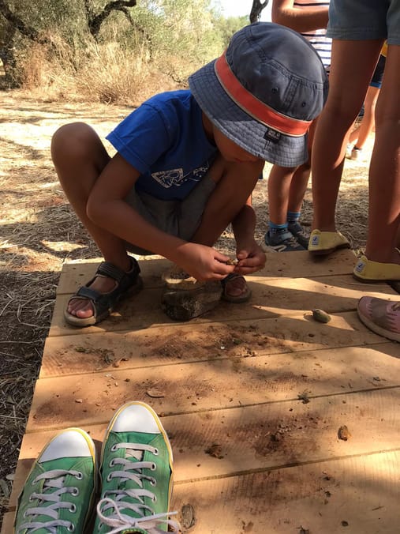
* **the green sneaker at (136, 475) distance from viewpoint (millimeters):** 1018
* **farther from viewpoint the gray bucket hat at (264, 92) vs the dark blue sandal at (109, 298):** dark blue sandal
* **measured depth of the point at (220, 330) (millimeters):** 1336
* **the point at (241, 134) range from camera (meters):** 1.15
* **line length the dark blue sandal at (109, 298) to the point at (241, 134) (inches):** 17
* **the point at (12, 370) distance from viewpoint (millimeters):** 1415
